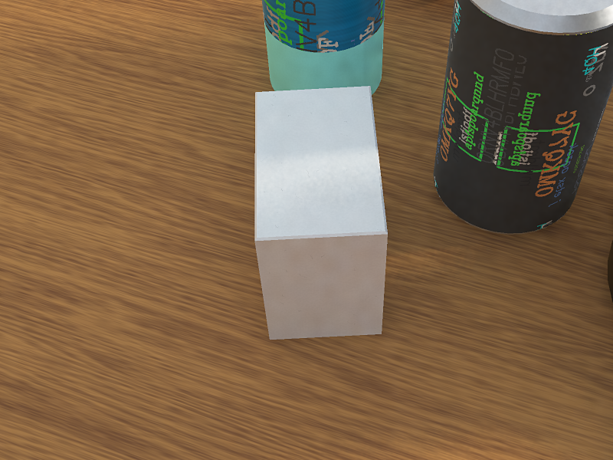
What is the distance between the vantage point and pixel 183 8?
0.486 m

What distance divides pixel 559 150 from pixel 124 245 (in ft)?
0.639

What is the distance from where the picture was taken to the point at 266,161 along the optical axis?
317 mm

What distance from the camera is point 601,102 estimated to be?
1.062 feet

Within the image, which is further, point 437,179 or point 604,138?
point 604,138

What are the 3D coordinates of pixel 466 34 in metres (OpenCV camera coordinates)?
(0.059, -0.072, 0.309)

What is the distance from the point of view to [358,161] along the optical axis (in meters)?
0.315

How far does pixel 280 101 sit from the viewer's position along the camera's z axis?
33.6 centimetres

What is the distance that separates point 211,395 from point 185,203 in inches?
3.99

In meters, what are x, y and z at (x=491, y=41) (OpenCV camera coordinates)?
(0.066, -0.067, 0.299)

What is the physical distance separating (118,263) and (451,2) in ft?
0.800

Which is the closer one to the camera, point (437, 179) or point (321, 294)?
point (321, 294)

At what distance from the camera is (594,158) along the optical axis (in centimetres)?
40.5

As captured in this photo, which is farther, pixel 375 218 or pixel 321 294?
pixel 321 294

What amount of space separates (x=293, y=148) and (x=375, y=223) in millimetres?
47

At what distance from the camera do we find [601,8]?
28.5 centimetres

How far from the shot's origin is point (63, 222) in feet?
1.294

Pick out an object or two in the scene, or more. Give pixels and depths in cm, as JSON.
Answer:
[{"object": "box", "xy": [319, 212], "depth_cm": 30.1}]
